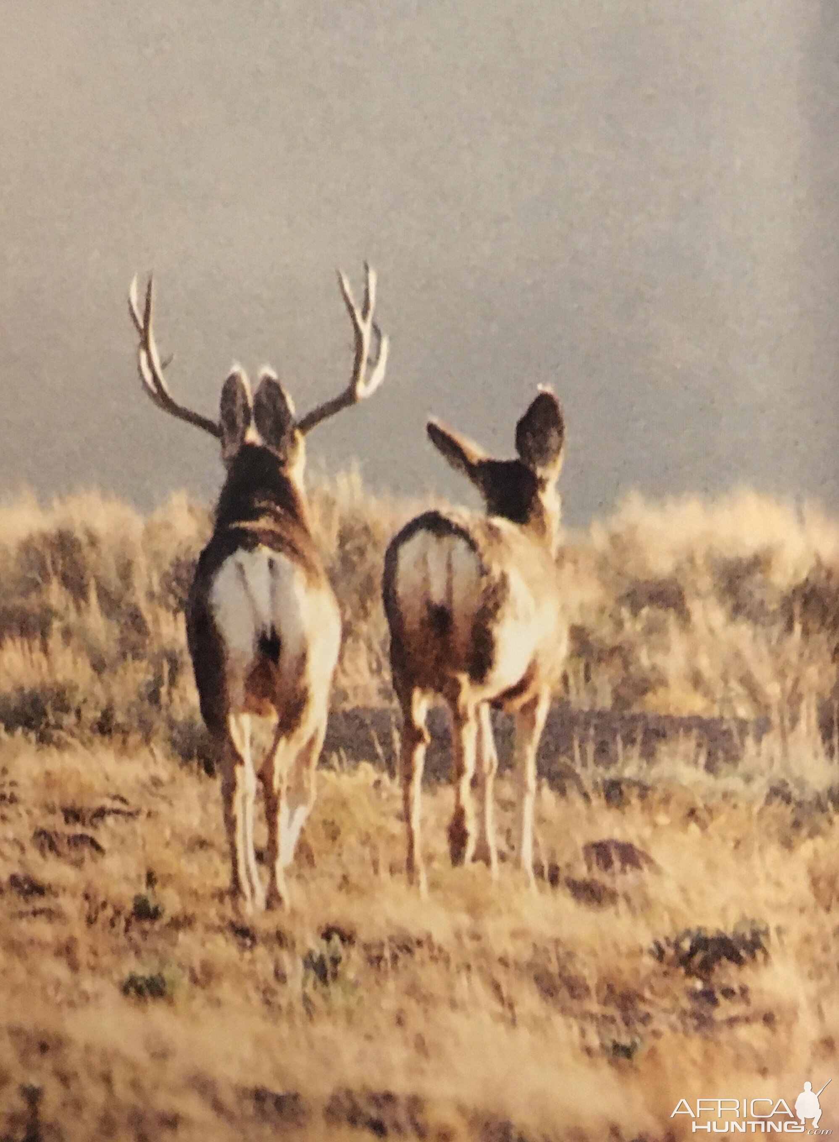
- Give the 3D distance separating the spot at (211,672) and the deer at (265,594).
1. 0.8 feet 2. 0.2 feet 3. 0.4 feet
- 1
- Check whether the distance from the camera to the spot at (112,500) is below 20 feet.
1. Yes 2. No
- 1
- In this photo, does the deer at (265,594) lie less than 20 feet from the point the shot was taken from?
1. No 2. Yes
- 2
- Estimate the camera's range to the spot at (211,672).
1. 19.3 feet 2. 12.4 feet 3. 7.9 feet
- 2
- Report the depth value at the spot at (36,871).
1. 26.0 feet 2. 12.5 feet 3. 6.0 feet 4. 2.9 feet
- 2
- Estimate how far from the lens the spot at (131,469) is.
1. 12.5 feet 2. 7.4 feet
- 1
